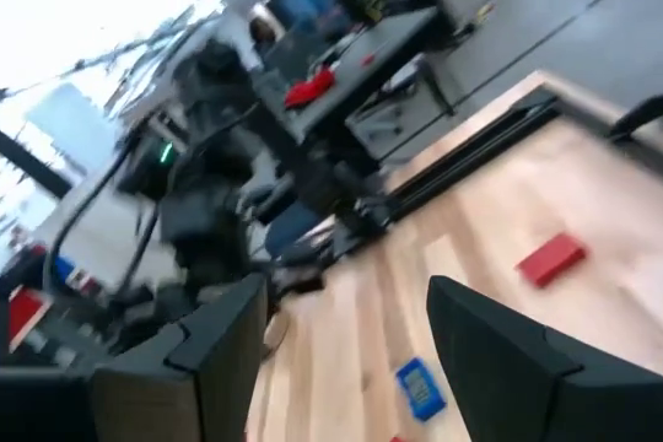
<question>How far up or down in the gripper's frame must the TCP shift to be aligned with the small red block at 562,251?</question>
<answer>Down: 12.1 centimeters</answer>
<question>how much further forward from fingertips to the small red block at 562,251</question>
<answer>29.3 centimeters</answer>
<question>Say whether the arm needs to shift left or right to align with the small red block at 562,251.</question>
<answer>Right</answer>
